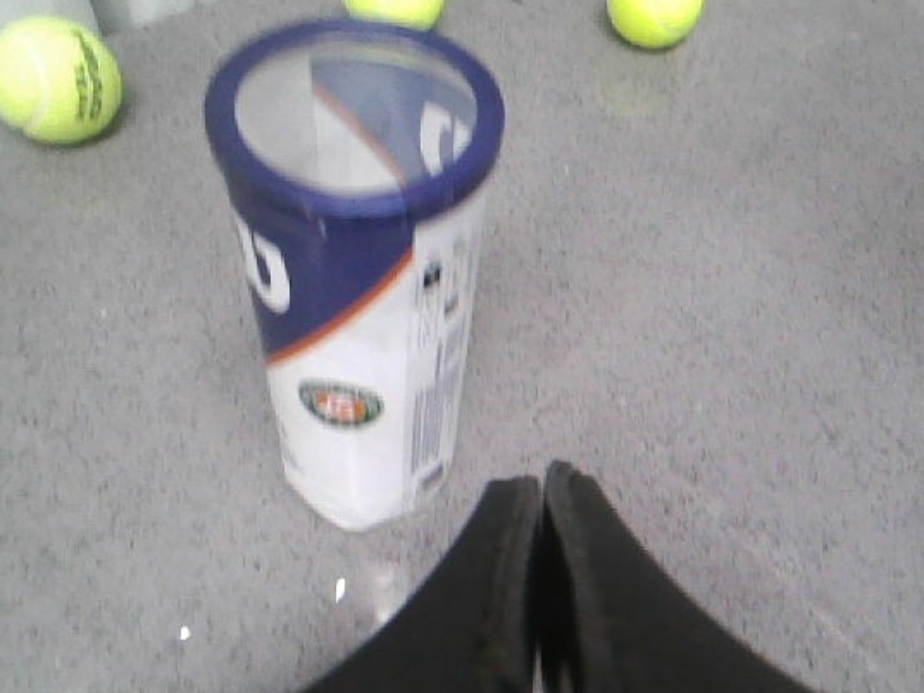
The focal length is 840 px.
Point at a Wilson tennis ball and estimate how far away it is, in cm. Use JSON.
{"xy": [52, 74], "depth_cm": 43.6}
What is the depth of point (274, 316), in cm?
25.1
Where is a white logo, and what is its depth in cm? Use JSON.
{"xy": [259, 250], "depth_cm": 22.6}
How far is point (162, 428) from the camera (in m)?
0.391
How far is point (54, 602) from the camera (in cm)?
34.1
